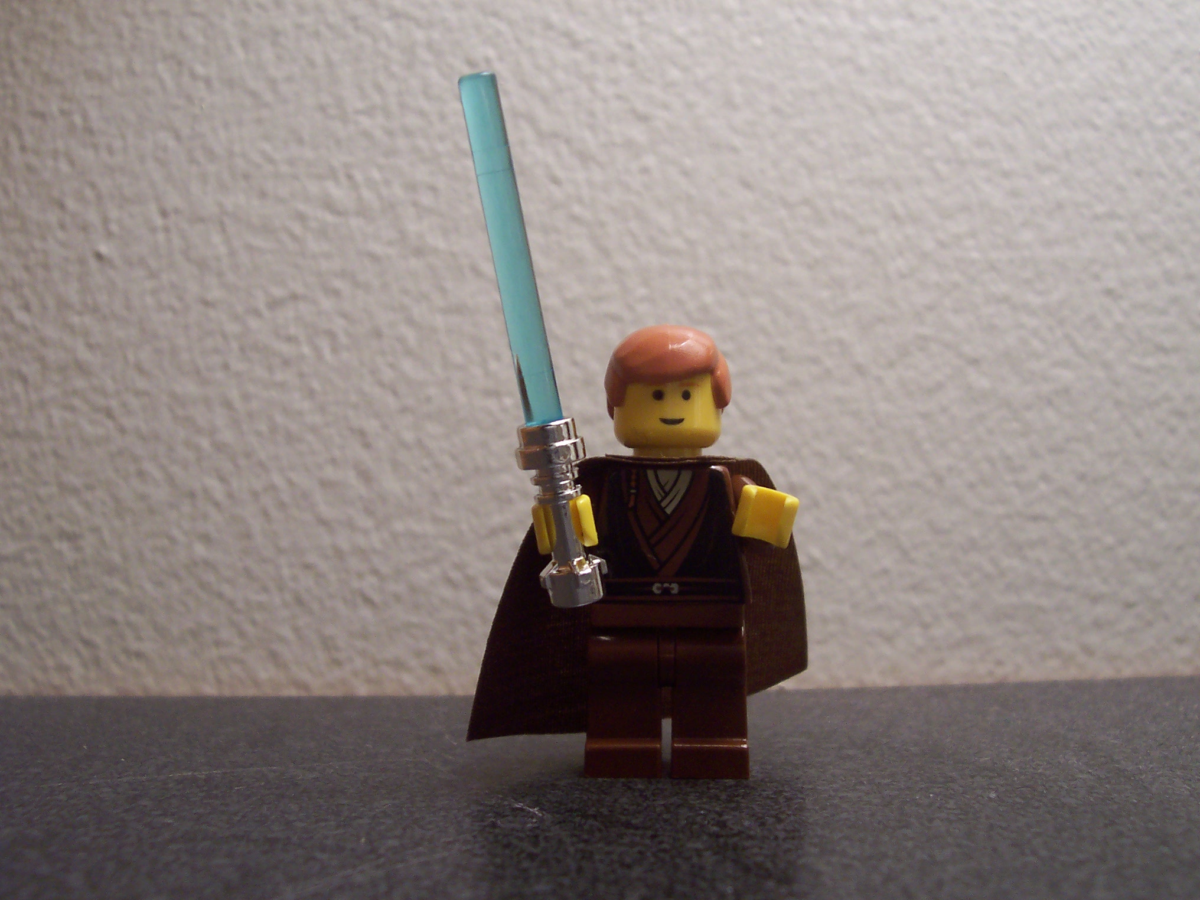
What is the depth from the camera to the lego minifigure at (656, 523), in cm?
12.3
